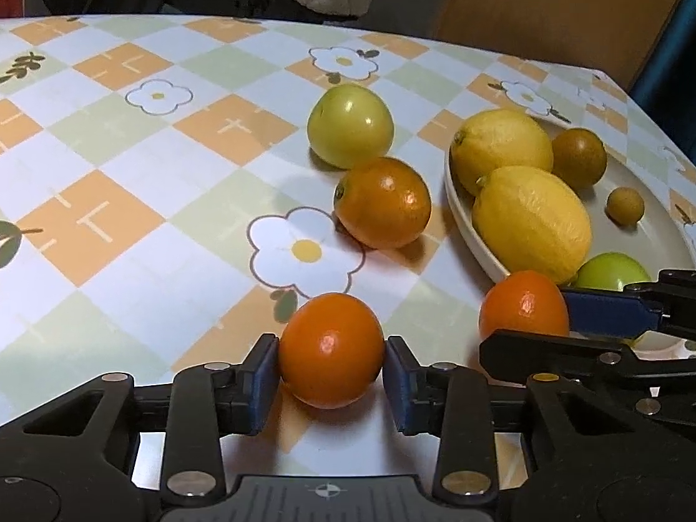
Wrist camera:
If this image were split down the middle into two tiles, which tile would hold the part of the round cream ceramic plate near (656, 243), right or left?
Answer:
Right.
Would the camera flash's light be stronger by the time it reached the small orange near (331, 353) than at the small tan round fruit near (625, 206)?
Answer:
Yes.
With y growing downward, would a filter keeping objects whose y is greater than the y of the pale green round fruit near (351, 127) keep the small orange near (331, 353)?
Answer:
Yes.
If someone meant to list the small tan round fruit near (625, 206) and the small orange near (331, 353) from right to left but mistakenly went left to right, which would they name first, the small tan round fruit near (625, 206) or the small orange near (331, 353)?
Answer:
The small orange.
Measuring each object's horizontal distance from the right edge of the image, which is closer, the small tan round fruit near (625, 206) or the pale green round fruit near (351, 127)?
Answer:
The small tan round fruit.
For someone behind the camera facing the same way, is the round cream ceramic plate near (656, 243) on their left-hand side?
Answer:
No.
